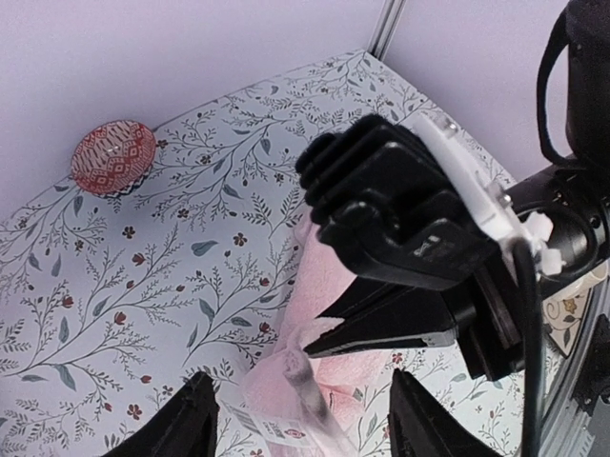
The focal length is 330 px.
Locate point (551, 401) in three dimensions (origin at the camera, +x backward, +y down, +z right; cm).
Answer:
(-34.4, 27.2, 38.2)

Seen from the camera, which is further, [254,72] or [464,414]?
[254,72]

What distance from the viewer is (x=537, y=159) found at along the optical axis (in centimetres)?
52.4

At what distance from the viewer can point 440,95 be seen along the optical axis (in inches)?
24.83

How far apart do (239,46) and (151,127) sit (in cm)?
18.3

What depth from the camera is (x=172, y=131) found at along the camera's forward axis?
45.0 centimetres

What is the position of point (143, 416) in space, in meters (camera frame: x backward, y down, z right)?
(-0.272, 0.202, -0.166)

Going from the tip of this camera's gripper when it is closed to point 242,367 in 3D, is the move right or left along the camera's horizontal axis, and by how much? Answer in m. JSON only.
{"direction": "left", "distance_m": 0.063}

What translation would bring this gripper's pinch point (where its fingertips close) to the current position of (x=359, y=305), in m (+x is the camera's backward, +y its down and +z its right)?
(-0.045, -0.016, 0.025)

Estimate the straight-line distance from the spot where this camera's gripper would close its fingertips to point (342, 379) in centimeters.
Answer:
26.0

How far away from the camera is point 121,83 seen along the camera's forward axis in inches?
13.73

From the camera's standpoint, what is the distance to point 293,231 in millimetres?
407

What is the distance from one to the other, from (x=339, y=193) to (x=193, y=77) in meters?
0.456

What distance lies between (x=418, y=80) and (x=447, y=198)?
0.713 meters

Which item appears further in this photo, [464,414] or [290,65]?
[290,65]

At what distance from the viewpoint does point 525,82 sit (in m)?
0.466

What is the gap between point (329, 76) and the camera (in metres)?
0.578

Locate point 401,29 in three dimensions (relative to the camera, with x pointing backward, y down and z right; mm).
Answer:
(-607, -431, 221)

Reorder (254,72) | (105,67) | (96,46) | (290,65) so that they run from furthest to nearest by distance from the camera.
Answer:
(290,65) > (254,72) > (105,67) > (96,46)

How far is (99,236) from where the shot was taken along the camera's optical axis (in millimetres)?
354

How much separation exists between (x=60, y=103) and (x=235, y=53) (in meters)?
0.269

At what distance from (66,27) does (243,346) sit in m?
0.400

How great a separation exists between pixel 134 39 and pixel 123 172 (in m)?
0.178

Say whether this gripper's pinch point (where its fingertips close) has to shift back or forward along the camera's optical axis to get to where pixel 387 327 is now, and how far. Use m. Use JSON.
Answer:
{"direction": "forward", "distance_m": 0.033}

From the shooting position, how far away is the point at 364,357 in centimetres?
33.3

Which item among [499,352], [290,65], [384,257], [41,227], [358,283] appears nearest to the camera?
[384,257]

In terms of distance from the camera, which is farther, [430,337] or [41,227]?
[41,227]
